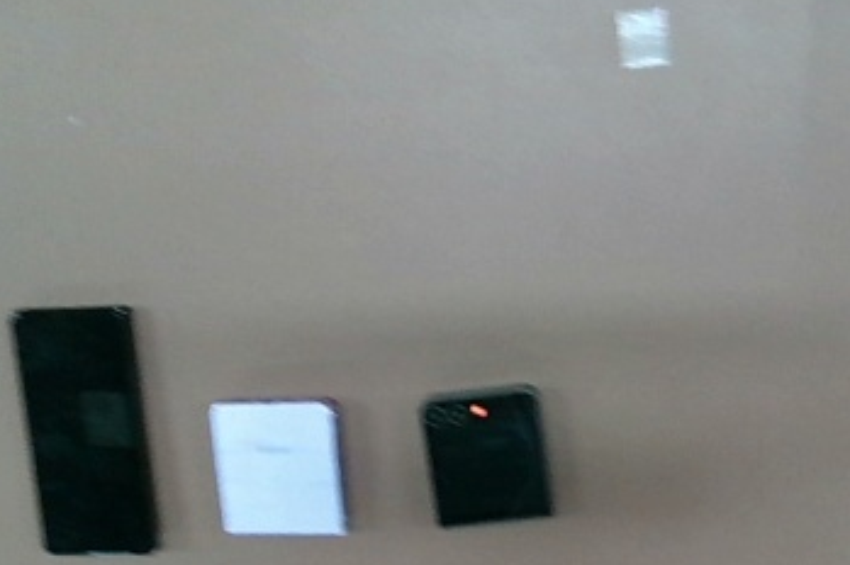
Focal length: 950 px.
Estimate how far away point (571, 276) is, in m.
0.553
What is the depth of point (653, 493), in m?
0.583
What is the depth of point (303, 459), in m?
0.567
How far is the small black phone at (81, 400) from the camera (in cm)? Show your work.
Real span ≈ 15.5 cm
Edges: (70, 306), (100, 551)
Span in pixels = √((100 − 70)² + (551 − 306)²) = 247 px
Depth = focal length × real span ÷ span in pixels = 950 × 15.5 ÷ 247 = 59.6 cm
